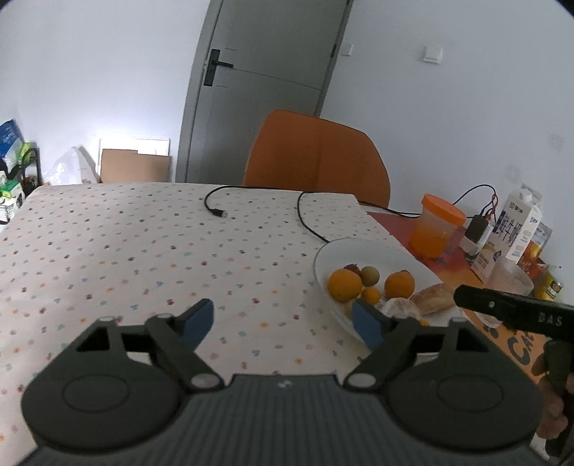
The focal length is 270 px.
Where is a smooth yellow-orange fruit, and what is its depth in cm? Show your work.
Position in the image: (345, 285)
Opposite edges: (328, 279), (360, 293)
Span in pixels = sqrt((360 - 328)**2 + (293 - 279)**2) = 35 px
True span ~ 4.0 cm
Distance = focal length * true span / span in pixels = 270 * 4.0 / 35 = 30.9 cm
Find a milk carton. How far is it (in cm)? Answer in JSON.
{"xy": [511, 232], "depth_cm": 40.1}
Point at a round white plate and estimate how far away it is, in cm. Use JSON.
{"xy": [339, 253], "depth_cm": 34.9}
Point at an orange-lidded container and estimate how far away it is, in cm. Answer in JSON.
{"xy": [439, 220], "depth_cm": 45.5}
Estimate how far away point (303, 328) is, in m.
0.261
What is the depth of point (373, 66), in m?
1.181
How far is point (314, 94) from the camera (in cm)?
160.5
